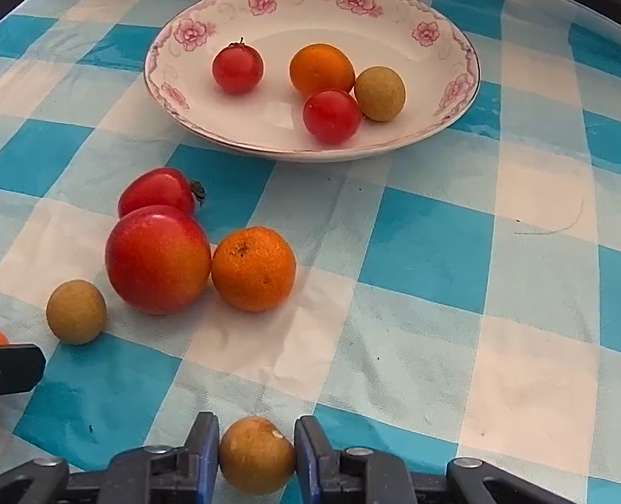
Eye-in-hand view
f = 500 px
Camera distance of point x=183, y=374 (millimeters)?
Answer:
184 millimeters
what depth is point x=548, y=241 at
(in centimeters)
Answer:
22.1 centimeters
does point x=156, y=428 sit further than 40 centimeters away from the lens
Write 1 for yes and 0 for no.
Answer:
0
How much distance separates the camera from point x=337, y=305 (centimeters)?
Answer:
20.3 centimeters
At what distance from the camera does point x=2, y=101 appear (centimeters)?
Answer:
28.2 centimeters
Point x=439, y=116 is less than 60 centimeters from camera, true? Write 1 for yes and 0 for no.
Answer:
1
